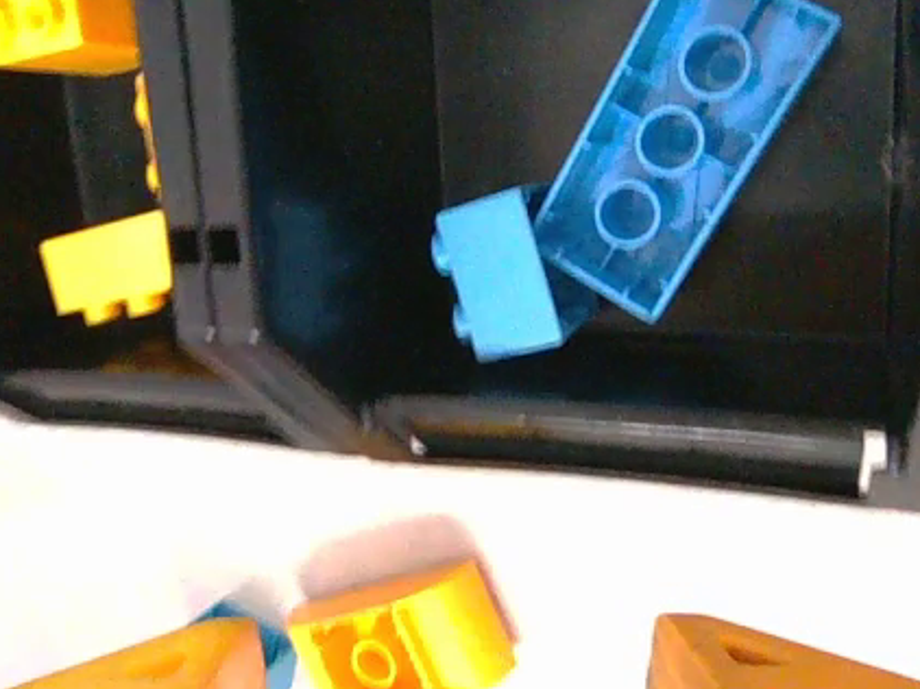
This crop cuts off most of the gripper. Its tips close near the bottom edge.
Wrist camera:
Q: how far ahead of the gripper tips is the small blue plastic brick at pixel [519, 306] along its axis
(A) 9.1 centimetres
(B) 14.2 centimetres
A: A
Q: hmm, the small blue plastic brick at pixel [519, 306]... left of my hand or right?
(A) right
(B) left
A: A
